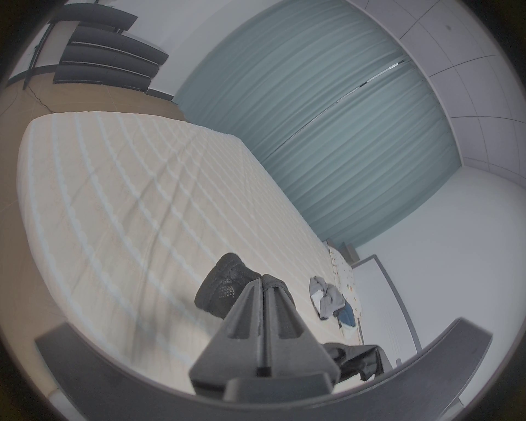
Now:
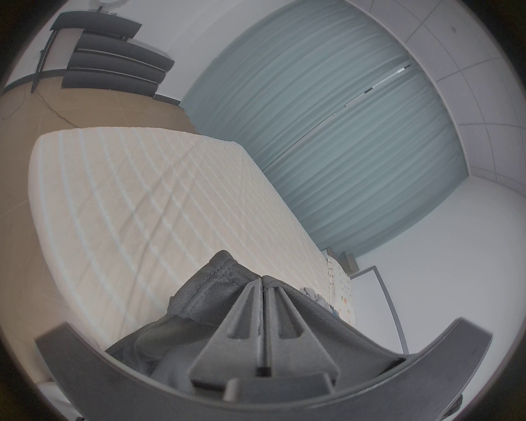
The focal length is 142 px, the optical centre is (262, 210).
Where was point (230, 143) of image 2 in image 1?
[228, 135]
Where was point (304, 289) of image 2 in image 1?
[314, 278]
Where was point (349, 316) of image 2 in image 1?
[355, 303]
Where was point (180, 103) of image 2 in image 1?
[173, 98]
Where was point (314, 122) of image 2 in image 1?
[311, 114]
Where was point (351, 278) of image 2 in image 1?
[352, 267]
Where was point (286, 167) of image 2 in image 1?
[285, 159]
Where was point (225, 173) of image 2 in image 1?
[228, 164]
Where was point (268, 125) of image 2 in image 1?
[265, 118]
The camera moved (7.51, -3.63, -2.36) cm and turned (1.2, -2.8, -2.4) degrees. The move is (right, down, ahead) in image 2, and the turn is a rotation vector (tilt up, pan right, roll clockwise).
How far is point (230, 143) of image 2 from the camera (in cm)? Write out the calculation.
Match in image 1: (228, 135)
Lens distortion: too large to triangulate
Estimated depth ≈ 116.0 cm
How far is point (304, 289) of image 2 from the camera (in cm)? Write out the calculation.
Match in image 1: (314, 278)
Lens distortion: too large to triangulate
Estimated depth ≈ 70.4 cm
